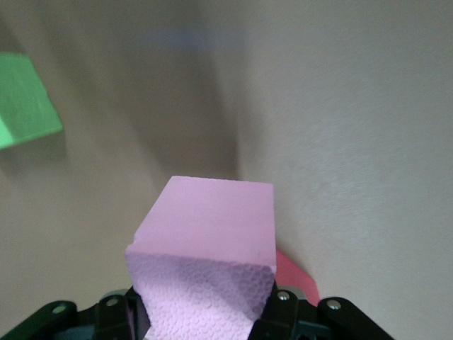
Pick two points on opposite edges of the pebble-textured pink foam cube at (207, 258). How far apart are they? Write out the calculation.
True size ≈ 6.0 cm
Opposite edges: (126, 258), (275, 258)
Size in the image = 275 − 126 = 149 px
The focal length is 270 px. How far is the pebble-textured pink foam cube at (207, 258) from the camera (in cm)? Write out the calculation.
Distance from the camera = focal length × true size / size in the image = 270 × 6.0 / 149 = 10.9 cm
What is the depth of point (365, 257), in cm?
24.6
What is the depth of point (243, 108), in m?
0.214
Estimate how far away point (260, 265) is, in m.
0.106
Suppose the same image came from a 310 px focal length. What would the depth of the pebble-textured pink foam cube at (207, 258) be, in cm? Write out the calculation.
Distance from the camera = focal length × true size / size in the image = 310 × 6.0 / 149 = 12.5 cm
